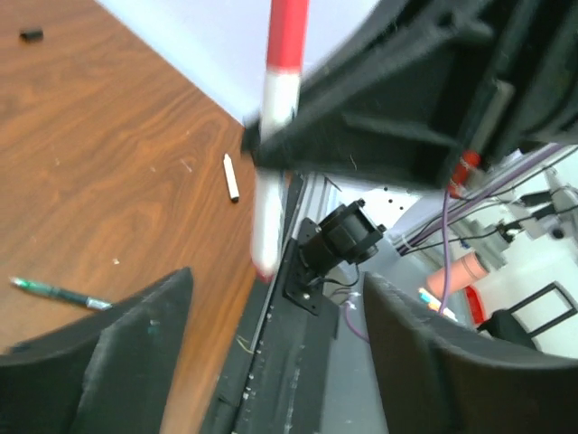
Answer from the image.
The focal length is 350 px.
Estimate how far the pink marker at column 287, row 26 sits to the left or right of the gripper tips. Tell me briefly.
From here, 0.6 cm right.
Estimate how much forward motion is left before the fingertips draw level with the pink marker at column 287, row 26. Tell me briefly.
Something like 3.7 cm.
